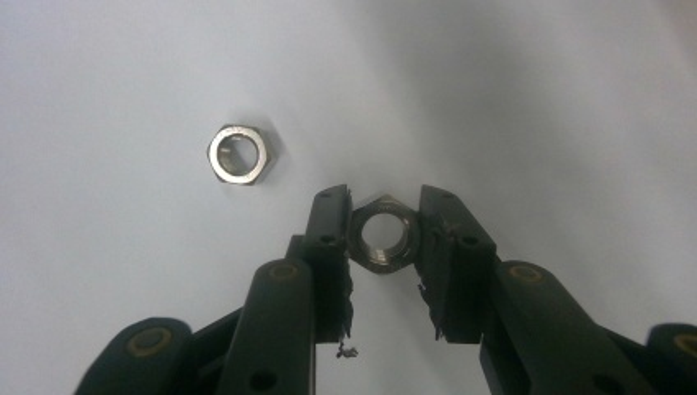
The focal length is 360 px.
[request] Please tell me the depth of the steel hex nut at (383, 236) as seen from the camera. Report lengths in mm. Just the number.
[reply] 134
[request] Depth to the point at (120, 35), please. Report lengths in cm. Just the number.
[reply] 13.5
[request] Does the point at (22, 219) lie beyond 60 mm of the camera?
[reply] Yes.
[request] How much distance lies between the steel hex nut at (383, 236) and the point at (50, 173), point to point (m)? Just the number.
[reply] 0.133
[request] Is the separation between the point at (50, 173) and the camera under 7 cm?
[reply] No.
